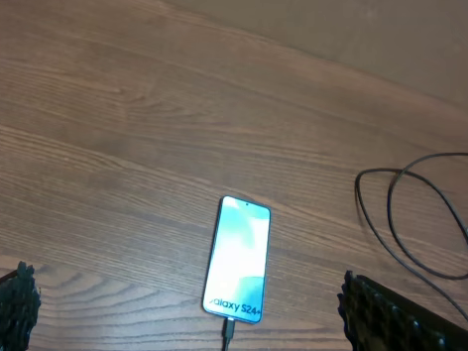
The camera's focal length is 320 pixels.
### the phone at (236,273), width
7.6 centimeters.

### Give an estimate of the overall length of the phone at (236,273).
15.5 centimeters.

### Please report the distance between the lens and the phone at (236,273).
41.1 centimeters.

